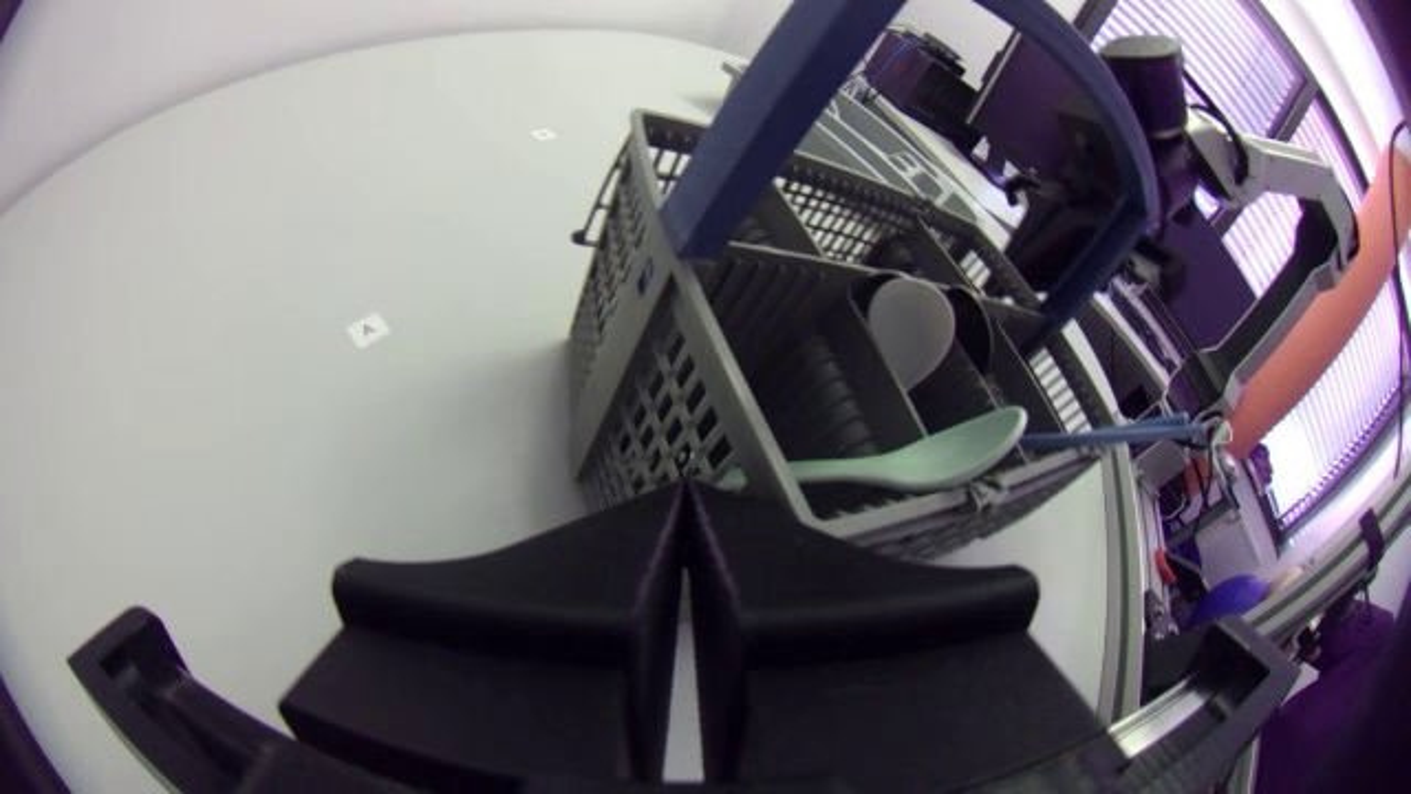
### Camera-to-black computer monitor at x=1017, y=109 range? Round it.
approximately 1.01 m

